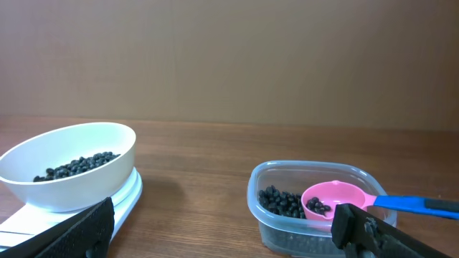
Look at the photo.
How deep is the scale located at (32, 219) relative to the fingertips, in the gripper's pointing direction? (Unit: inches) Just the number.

6.0

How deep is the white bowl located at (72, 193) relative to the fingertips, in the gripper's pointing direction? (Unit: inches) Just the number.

5.4

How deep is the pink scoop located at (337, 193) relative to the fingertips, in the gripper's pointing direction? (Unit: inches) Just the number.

6.9

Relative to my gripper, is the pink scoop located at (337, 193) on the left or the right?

right

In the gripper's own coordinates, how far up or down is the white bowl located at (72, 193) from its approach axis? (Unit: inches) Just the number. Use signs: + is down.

4.2

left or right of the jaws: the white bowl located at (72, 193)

left

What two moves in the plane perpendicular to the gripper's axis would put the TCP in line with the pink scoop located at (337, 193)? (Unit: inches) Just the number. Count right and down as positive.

5.7, 5.3

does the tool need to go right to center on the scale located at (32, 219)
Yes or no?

No.

